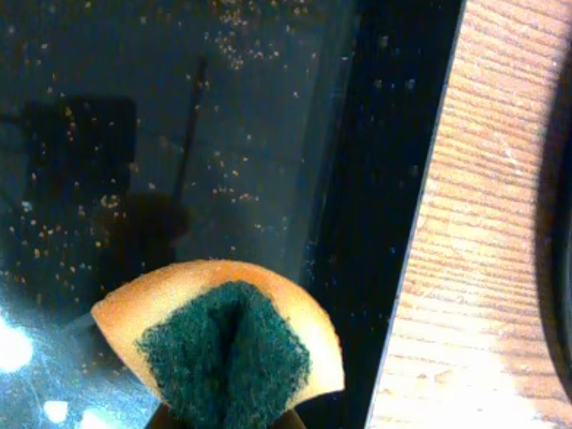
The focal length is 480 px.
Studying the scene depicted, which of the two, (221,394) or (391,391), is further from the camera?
(391,391)

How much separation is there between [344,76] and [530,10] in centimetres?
8.2

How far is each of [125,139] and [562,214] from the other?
0.557 feet

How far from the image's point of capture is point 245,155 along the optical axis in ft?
0.497

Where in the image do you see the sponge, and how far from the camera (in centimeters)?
(227, 355), 8.2 centimeters

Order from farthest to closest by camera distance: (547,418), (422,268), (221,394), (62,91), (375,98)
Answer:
(547,418)
(422,268)
(375,98)
(62,91)
(221,394)

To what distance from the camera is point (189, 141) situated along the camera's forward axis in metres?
0.144

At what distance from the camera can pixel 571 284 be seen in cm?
19.6

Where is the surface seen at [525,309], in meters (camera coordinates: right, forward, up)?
(0.101, 0.216, -0.041)

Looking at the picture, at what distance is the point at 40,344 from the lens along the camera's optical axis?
13.4cm

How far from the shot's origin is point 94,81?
130 mm

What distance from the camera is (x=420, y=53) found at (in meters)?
0.134

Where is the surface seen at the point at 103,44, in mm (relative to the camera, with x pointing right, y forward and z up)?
(-52, 129, 48)

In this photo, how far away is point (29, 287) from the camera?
0.131m

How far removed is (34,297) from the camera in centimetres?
13.2

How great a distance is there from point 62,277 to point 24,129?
4.4 centimetres

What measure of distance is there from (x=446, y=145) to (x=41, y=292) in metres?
0.149

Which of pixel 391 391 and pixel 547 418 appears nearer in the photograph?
pixel 391 391
